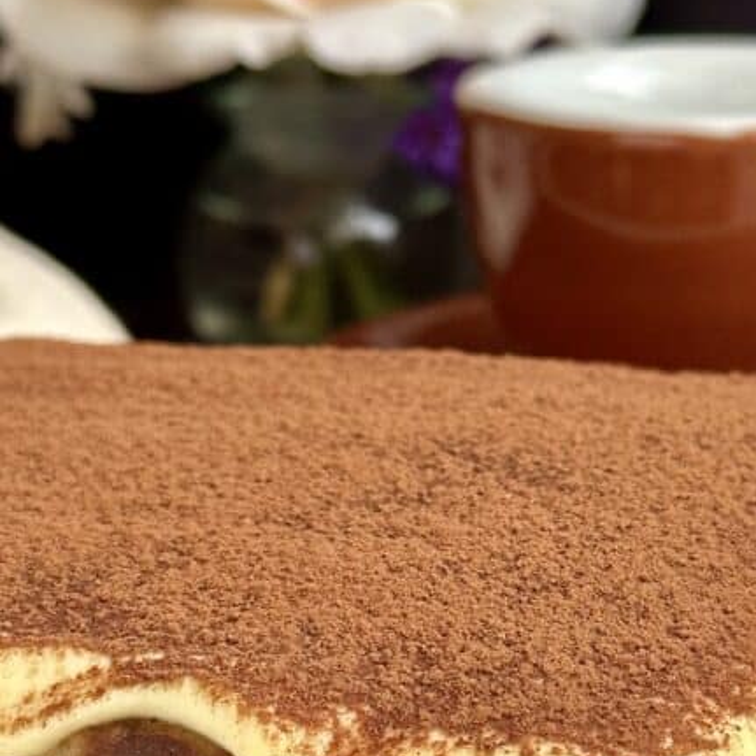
1. I'd like to know the distance between the purple flower at column 435, row 127 and the white cup rim at column 628, row 106. Answer in a sentence.
Taking depth into account, the purple flower at column 435, row 127 and the white cup rim at column 628, row 106 are 77 millimeters apart.
2. camera to the purple flower at column 435, row 127 distance pls
Answer in a sentence.
In this image, the depth of the purple flower at column 435, row 127 is roughly 608 millimeters.
